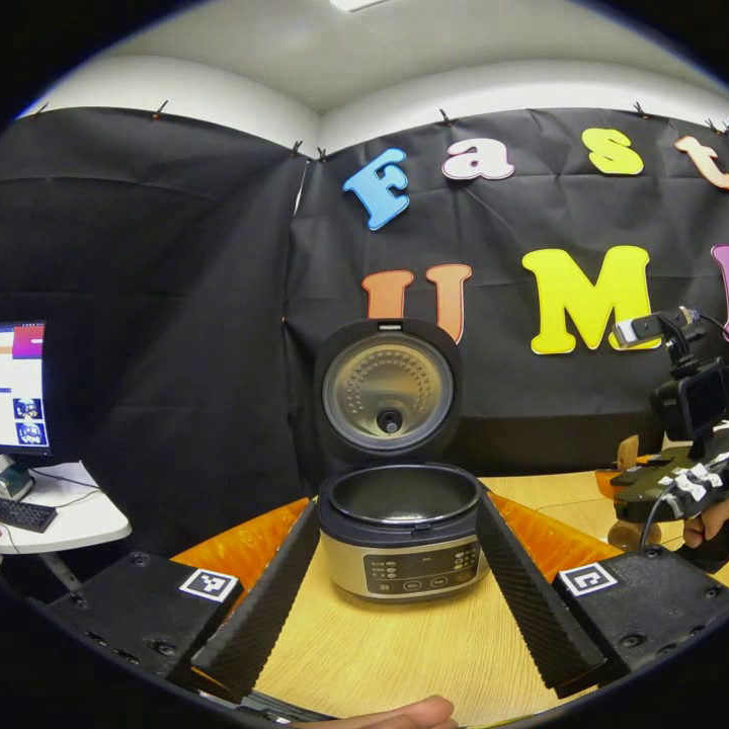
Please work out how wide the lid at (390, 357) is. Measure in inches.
I'd put it at 8.0 in.

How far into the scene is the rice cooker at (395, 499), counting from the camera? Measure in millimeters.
Approximately 408 mm.

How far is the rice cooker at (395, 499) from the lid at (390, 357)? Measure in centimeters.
Looks like 22.5 cm.

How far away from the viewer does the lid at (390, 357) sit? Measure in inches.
Somewhere near 17.5 in.

